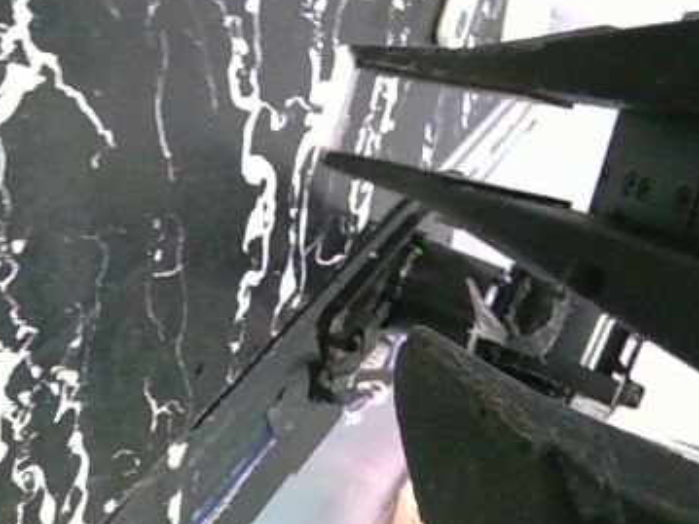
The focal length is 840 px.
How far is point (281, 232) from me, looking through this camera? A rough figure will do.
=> Roughly 15 inches from the viewpoint.
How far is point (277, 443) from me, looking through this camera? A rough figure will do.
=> Roughly 19 inches from the viewpoint.
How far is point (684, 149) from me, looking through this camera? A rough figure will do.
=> Roughly 8 inches from the viewpoint.
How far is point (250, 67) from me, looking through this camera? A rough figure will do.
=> Roughly 12 inches from the viewpoint.
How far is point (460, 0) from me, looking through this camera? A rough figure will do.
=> Roughly 19 inches from the viewpoint.
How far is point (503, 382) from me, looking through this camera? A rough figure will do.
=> Roughly 5 inches from the viewpoint.
